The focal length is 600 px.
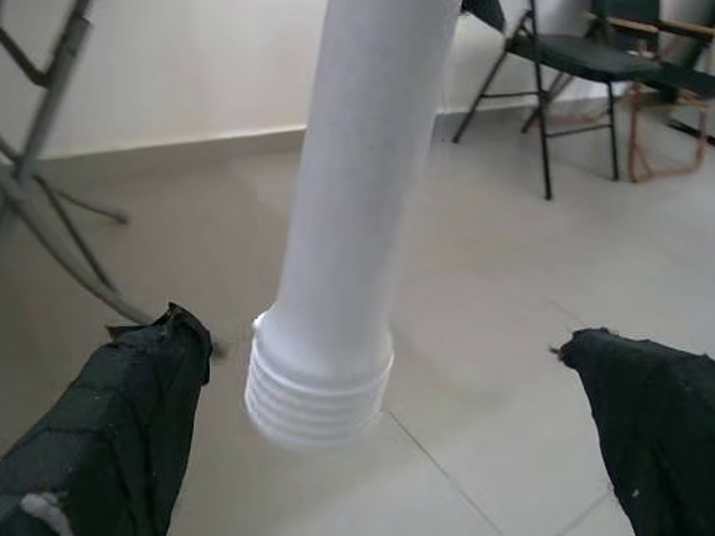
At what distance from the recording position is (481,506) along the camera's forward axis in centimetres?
89.4

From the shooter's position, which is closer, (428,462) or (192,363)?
(192,363)

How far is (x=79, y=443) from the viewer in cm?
6.2

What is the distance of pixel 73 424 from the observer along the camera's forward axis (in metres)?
0.065

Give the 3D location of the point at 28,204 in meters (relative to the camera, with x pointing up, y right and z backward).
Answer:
(0.079, -0.410, -0.732)

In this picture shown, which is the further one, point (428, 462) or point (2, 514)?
point (428, 462)

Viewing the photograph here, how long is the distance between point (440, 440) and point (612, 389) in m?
0.933

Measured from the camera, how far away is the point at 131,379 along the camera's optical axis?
0.075m

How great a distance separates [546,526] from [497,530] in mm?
83

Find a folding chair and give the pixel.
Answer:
[586,47]

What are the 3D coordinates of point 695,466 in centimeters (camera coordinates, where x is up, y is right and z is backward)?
(-2.4, 4.0, -7.0)

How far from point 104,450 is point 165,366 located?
0.062 feet

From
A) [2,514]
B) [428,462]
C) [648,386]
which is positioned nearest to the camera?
[2,514]

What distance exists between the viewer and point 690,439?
71 mm

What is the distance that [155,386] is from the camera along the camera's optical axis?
7.9 centimetres

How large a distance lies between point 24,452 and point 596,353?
0.081 metres

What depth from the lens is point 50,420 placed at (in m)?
0.067

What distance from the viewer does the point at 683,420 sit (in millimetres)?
73
